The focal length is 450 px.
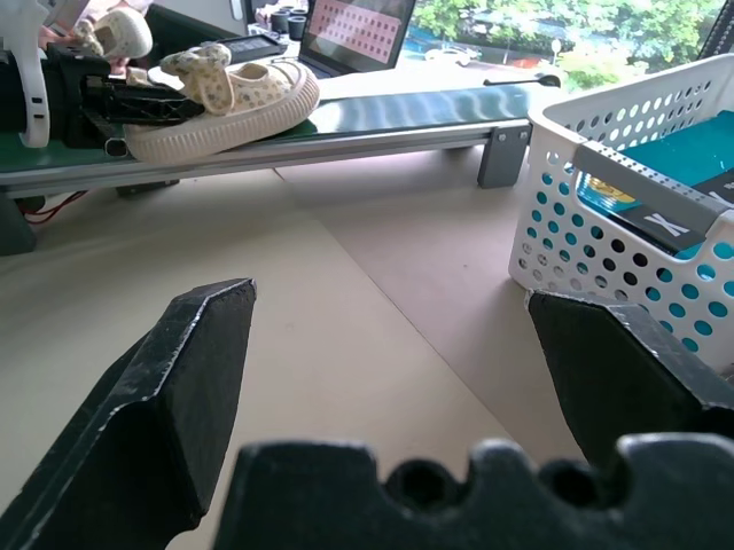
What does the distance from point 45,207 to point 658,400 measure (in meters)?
0.452

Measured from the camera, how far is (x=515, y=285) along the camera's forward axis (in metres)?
0.335

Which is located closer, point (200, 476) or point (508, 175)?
point (200, 476)

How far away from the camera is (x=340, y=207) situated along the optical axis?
0.407m

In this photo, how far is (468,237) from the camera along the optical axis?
37.9 centimetres

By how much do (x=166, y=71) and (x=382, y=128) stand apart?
169 millimetres

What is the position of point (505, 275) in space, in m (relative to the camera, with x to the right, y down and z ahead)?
(0.108, -0.001, 0.343)

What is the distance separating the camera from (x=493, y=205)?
420mm

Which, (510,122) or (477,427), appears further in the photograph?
(510,122)

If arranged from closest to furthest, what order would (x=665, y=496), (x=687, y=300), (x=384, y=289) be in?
(x=665, y=496), (x=687, y=300), (x=384, y=289)

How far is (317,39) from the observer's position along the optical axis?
0.771 metres

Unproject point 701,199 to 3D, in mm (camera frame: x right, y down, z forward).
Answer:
(152, -35, 202)

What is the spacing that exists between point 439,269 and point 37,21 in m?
0.303

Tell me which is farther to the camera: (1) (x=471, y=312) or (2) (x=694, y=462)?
(1) (x=471, y=312)

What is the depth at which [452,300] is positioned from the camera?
321mm

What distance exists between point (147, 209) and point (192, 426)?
1.249 feet

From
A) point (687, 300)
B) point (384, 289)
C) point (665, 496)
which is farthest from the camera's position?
point (384, 289)

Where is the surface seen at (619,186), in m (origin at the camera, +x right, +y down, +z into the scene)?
(0.132, -0.046, 0.230)

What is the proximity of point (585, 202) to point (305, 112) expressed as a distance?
0.223 meters

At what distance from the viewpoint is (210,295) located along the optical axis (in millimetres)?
79

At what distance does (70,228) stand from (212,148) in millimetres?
150

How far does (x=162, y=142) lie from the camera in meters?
0.316

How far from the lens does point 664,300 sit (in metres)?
0.243
